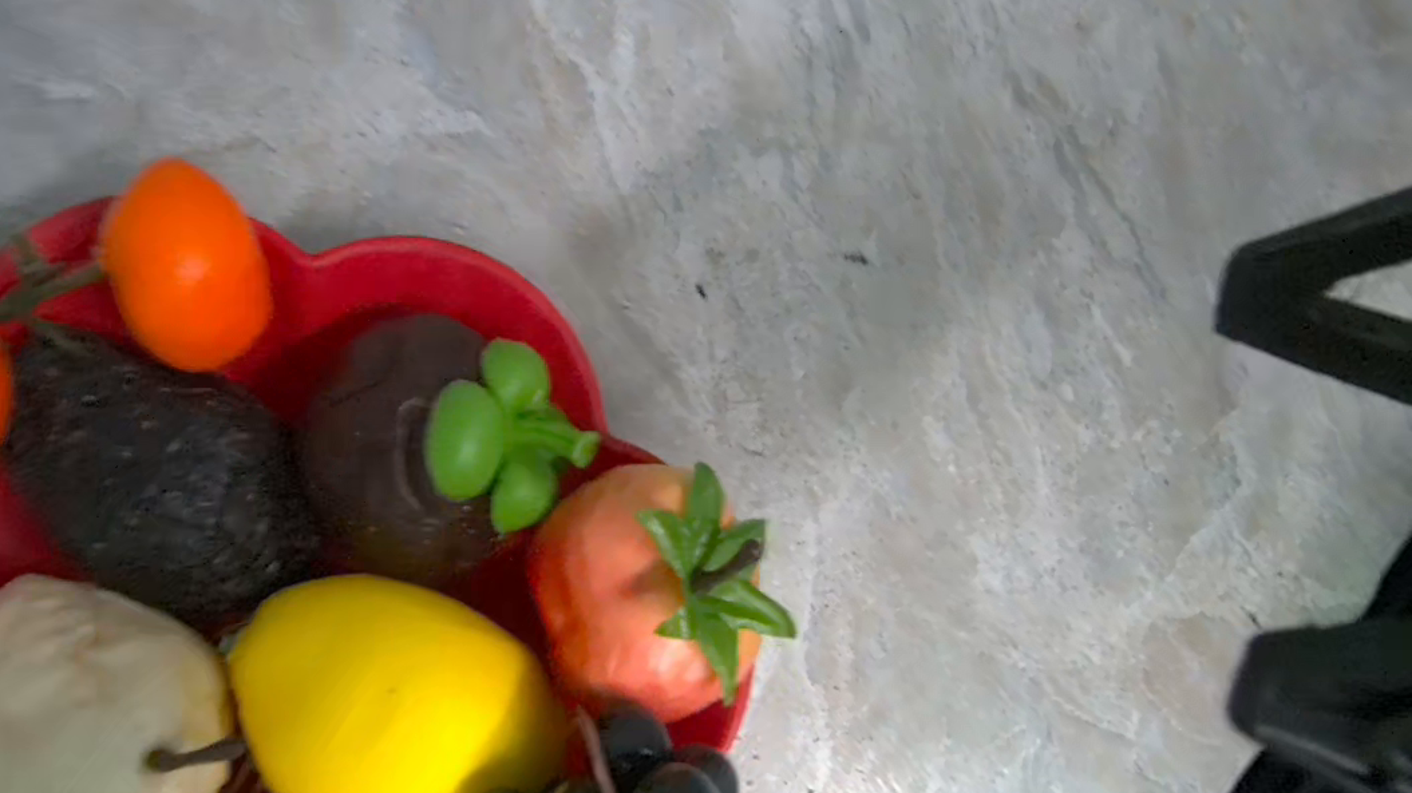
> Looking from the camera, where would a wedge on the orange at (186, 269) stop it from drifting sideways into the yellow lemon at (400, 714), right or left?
right
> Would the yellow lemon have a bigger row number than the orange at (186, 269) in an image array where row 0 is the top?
yes
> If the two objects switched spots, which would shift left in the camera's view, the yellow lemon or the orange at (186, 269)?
the yellow lemon
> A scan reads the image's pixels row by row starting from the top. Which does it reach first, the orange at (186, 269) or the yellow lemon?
the orange
